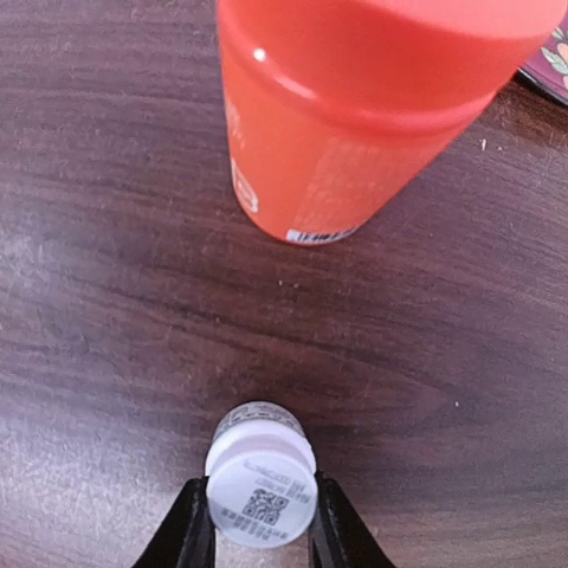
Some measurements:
Of the orange bottle near [368, 107] and the small white bottle near [260, 488], is the small white bottle near [260, 488] the one that isn't nearer the camera?
yes
Would choosing the small white bottle near [260, 488] be an error if the request was for whichever of the small white bottle near [260, 488] and the orange bottle near [368, 107] is further right in the image?
yes
Using only one horizontal arrow key, which one, left or right, walks a crosshair from the orange bottle near [368, 107] onto the small white bottle near [260, 488]?
left
